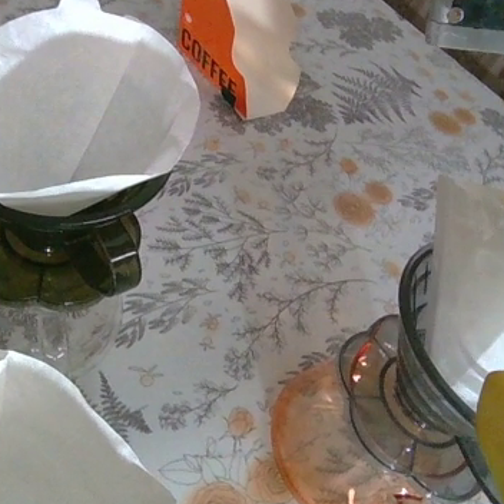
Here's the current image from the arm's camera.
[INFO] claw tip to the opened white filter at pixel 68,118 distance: 19.9 centimeters
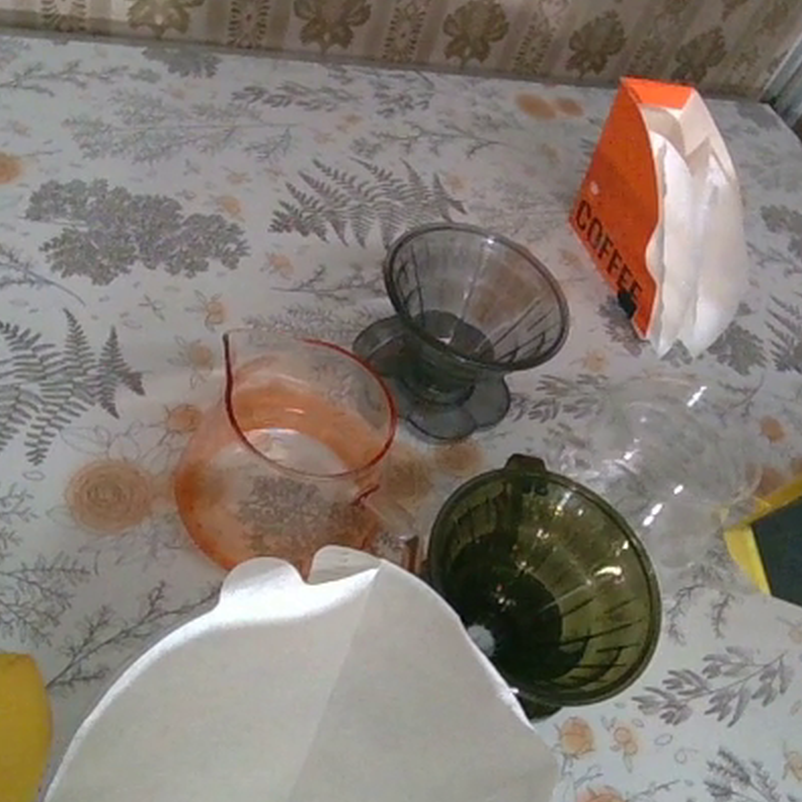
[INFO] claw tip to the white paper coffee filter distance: 11.4 centimeters
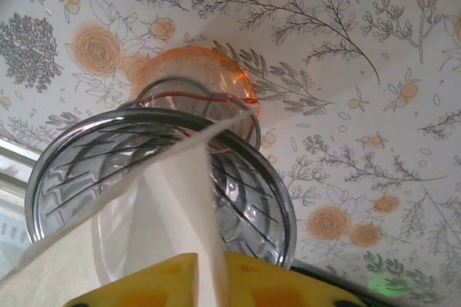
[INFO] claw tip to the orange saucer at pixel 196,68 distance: 18.6 centimeters
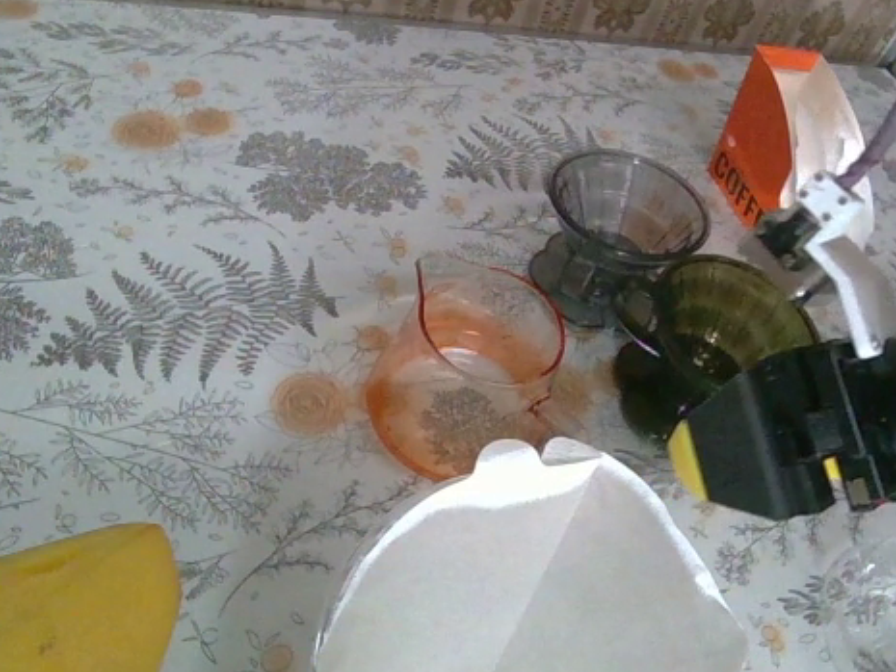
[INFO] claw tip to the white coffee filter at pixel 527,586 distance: 14.2 centimeters
